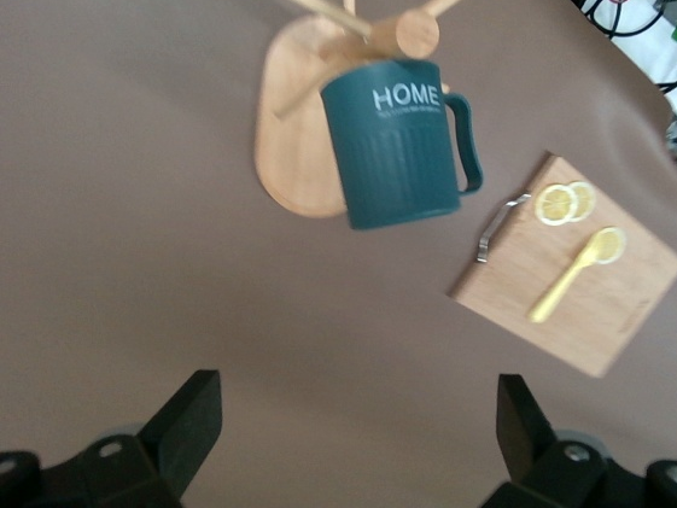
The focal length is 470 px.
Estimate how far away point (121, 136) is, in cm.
47.3
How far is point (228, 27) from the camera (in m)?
0.47
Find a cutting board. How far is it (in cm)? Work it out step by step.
Location: (612, 297)
Endpoints: (523, 338), (620, 207)
Span in the image = sqrt((620 - 523)^2 + (338 - 207)^2) = 163 px
Real span: about 23.8 cm
Depth = focal length * real span / span in the image = 470 * 23.8 / 163 = 68.6 cm
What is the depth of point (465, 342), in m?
0.69
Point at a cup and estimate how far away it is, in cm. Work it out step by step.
Location: (384, 106)
Endpoints: (386, 61), (421, 218)
Span in the image = sqrt((421 - 386)^2 + (218 - 61)^2) = 161 px
Real span: about 9.6 cm
Depth = focal length * real span / span in the image = 470 * 9.6 / 161 = 28.0 cm
